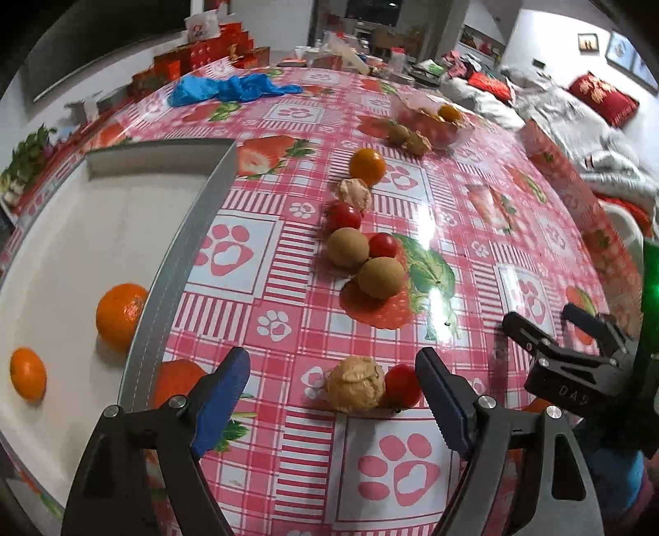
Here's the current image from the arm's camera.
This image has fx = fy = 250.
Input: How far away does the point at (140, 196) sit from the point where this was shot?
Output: 173 mm.
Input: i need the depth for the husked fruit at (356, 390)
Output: 107 mm.
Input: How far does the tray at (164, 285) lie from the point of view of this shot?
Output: 114 mm.
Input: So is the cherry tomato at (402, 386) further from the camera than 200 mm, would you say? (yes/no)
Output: No.
